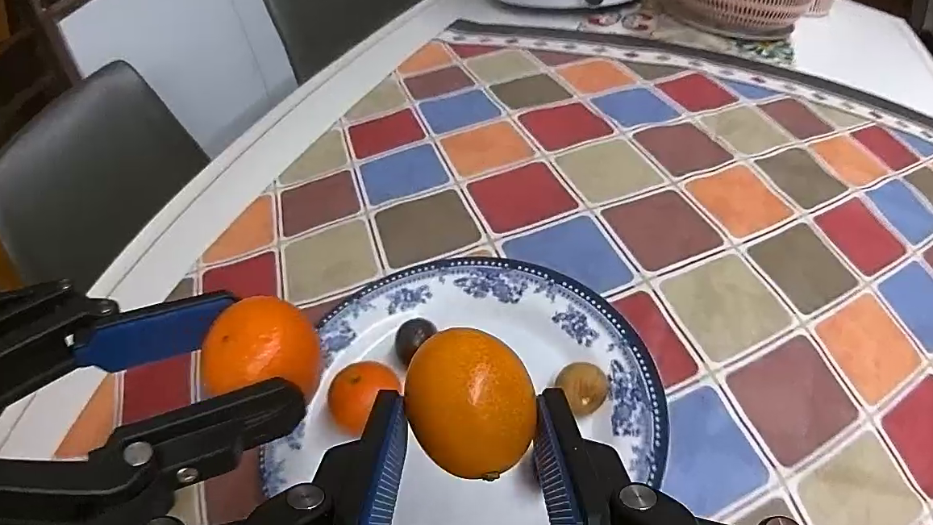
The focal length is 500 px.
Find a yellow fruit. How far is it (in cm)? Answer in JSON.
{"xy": [468, 393], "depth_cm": 10.9}
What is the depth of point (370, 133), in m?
0.47
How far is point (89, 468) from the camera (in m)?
0.08
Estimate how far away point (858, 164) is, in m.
0.35
